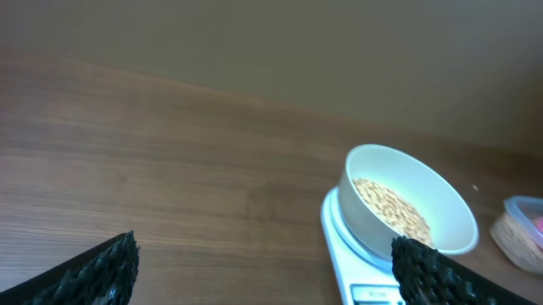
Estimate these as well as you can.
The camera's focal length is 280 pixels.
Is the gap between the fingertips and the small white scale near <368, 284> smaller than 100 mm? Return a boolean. False
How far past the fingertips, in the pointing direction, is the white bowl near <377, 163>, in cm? 28.2 cm
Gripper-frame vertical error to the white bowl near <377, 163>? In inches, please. Down: 4.6 in
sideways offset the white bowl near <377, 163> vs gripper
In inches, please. Right: 6.0 in
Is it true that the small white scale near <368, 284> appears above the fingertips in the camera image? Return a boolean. False
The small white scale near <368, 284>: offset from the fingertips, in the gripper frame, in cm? Right: 11.0 cm, down: 19.9 cm and forward: 14.4 cm
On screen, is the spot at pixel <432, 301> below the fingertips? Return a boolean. True
